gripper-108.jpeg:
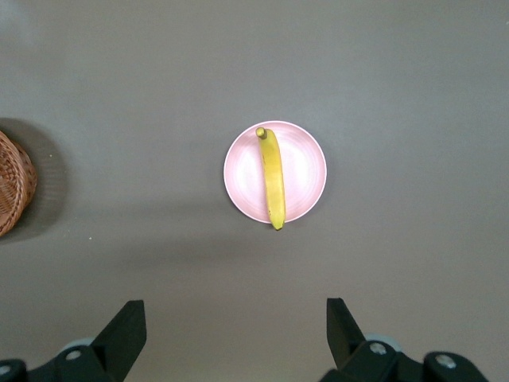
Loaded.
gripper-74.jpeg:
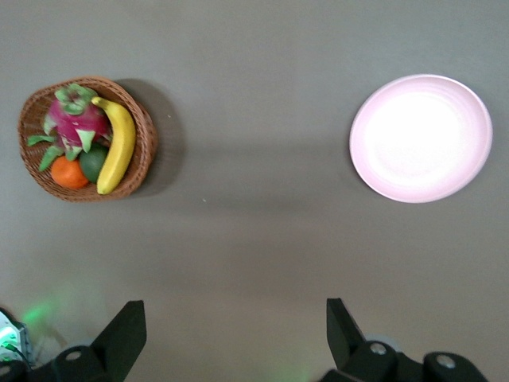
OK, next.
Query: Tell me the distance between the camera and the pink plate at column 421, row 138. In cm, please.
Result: 48.1 centimeters
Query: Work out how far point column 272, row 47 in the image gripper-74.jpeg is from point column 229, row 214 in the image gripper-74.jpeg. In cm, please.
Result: 32.5 centimeters
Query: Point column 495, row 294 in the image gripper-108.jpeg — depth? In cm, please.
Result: 62.6 centimeters
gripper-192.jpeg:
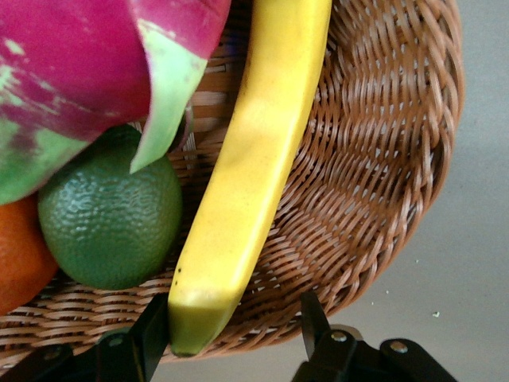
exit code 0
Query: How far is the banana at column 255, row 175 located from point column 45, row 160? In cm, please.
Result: 8.0 centimeters
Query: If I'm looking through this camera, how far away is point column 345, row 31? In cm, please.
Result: 16.1 centimeters
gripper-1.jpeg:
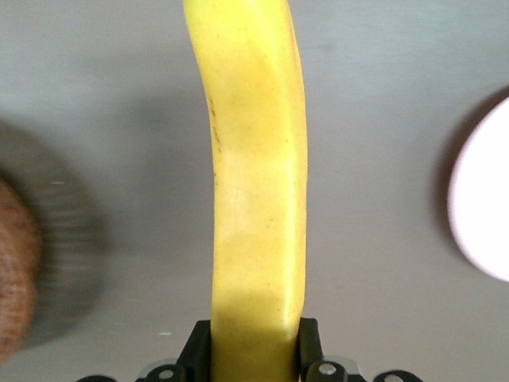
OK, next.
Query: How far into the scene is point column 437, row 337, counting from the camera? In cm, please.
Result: 39.3 centimeters
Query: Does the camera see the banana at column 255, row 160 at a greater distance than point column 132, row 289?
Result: no
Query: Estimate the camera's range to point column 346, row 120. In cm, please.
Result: 33.3 centimeters
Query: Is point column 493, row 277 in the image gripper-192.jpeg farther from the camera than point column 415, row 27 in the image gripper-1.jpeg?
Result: no
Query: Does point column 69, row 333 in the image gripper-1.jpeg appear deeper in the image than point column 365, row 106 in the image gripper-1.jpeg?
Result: yes
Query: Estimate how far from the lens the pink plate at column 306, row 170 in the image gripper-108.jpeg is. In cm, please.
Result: 59.9 centimeters
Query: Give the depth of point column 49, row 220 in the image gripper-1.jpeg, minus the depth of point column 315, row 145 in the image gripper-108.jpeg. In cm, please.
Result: -21.8 centimeters
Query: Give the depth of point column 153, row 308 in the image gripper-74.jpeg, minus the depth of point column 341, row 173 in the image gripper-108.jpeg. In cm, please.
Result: 15.9 centimeters
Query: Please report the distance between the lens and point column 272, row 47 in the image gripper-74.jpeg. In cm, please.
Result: 52.7 centimeters
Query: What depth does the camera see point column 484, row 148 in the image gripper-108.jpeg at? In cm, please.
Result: 59.6 centimeters
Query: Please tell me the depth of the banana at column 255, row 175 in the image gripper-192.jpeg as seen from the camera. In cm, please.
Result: 13.5 centimeters
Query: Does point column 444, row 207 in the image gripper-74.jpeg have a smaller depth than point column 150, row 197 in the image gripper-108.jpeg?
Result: yes
